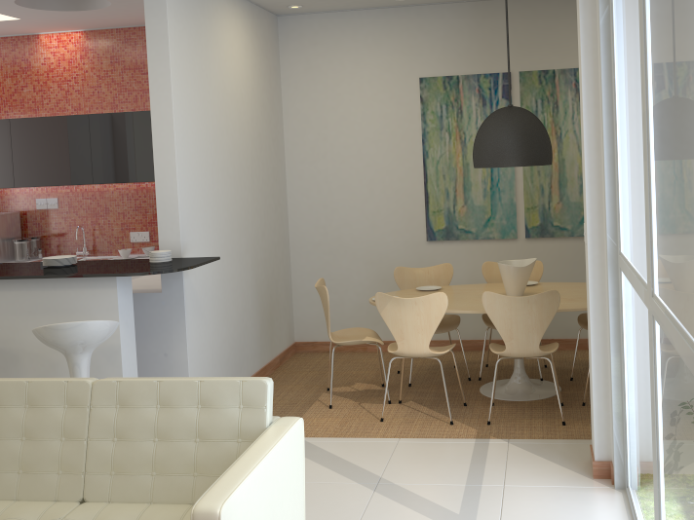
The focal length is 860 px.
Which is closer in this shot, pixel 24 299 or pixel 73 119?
pixel 24 299

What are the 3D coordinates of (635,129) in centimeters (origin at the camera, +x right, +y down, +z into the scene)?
(120, -54, 350)

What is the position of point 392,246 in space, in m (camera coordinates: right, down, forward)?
(0.42, -0.12, 8.03)

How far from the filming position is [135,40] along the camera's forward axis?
8333 millimetres

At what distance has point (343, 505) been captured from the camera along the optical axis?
4.63 m

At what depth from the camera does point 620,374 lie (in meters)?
4.51

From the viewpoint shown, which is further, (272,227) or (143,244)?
(143,244)

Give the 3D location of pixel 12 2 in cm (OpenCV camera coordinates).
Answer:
(-268, -207, 697)

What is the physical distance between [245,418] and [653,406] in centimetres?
161

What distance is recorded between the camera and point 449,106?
773cm

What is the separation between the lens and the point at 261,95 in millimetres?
7504

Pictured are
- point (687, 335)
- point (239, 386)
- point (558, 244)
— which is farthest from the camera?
point (558, 244)

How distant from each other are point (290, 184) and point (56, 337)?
12.2ft

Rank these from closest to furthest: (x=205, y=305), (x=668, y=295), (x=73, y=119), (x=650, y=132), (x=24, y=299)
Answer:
1. (x=668, y=295)
2. (x=650, y=132)
3. (x=24, y=299)
4. (x=205, y=305)
5. (x=73, y=119)

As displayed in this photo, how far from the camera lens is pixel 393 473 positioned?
5034mm

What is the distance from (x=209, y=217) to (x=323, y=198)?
2.00 meters

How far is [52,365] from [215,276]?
1.39 metres

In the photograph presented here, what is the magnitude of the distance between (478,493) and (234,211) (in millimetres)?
3115

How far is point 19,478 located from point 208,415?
870 mm

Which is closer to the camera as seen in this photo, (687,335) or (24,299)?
(687,335)

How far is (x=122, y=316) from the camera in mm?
5321

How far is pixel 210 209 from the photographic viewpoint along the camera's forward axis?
20.7 feet

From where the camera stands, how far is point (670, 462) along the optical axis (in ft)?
9.52
